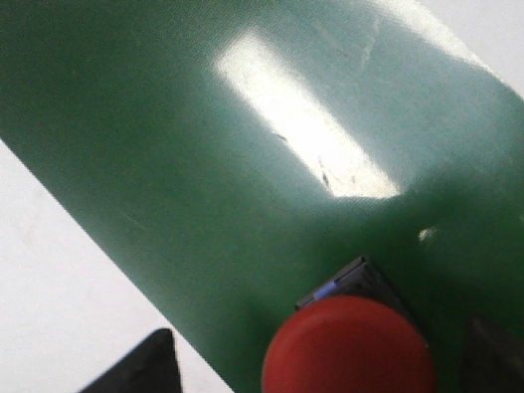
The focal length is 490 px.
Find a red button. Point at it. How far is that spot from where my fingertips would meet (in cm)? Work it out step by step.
Where the fingertips would meet: at (327, 361), depth ≈ 11.7 cm
Red button: at (350, 373), depth ≈ 10.3 cm
Ahead = object depth - fingertip depth = 10.3 - 11.7 = -1.4 cm
Right of the fingertips ≈ 0.4 cm
Down from the fingertips ≈ -0.1 cm
Straight-line distance = √(ahead² + right² + down²) = √((-1.4)² + 0.4² + (-0.1)²) = 1.5 cm
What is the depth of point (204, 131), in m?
0.19
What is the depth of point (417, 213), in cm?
17.5
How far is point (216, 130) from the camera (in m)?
0.18
